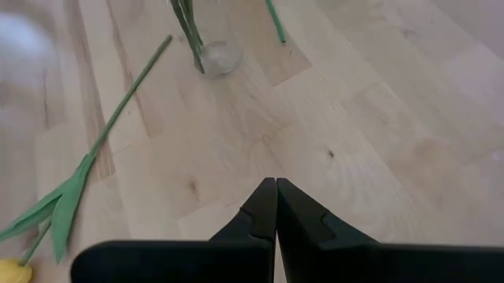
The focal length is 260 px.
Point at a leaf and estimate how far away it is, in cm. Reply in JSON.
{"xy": [67, 204], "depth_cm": 25.2}
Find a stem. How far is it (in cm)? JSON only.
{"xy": [46, 226], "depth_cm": 26.2}
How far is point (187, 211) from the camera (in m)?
0.24
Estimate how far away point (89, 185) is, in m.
0.27
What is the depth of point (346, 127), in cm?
23.6
